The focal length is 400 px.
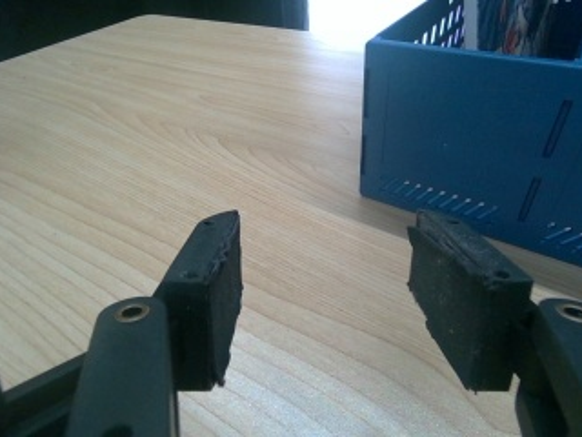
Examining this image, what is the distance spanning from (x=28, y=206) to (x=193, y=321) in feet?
0.785

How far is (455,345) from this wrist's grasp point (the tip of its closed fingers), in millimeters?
45

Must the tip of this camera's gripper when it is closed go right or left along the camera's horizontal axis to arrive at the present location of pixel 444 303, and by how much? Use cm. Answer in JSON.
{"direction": "right", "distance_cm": 2.3}

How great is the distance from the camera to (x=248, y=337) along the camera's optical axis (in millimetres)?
169

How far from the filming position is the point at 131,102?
0.369m

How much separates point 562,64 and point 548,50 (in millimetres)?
264

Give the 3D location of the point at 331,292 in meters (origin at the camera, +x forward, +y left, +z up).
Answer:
(0.184, -0.019, -0.034)

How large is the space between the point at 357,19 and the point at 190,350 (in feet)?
6.192

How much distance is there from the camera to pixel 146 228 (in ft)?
0.751

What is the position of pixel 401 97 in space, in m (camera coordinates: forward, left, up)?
(0.185, -0.052, 0.057)

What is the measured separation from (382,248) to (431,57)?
9.2 cm

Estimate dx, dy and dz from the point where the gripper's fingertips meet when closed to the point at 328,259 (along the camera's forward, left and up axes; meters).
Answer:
(0.088, -0.009, -0.014)

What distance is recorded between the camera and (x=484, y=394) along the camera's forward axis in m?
0.143

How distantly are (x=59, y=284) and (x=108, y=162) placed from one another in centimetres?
11.6

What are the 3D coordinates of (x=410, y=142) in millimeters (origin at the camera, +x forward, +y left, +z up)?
(197, -60, 38)

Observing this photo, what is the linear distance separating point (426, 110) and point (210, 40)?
1.315 feet

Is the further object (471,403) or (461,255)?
(471,403)

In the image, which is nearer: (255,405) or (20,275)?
(255,405)

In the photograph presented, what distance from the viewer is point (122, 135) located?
31.9 cm

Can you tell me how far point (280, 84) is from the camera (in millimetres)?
374

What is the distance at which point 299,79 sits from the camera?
381 millimetres

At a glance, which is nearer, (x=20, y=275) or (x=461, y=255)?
(x=461, y=255)

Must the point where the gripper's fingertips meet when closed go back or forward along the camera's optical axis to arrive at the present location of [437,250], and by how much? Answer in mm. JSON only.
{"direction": "back", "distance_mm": 27}

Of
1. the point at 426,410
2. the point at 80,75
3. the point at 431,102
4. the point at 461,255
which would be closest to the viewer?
the point at 461,255

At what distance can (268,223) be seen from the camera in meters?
0.225

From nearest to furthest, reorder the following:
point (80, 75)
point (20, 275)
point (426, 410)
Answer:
point (426, 410) → point (20, 275) → point (80, 75)

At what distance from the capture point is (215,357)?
0.244 feet
